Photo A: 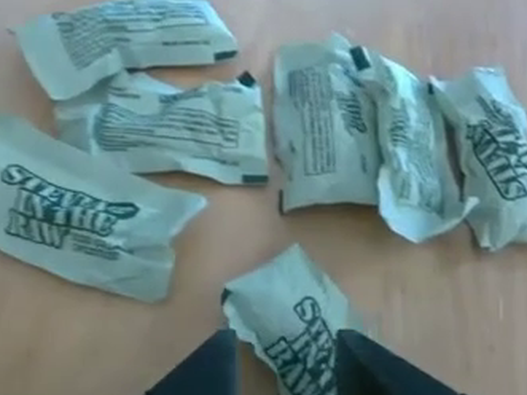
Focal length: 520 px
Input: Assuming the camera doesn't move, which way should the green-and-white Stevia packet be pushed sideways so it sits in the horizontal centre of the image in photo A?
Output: Right
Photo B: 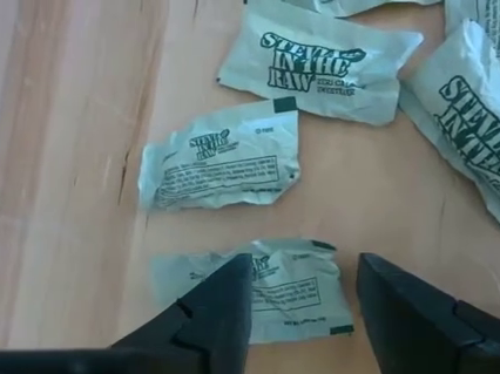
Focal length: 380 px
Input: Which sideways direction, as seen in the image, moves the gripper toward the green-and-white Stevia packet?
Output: Right
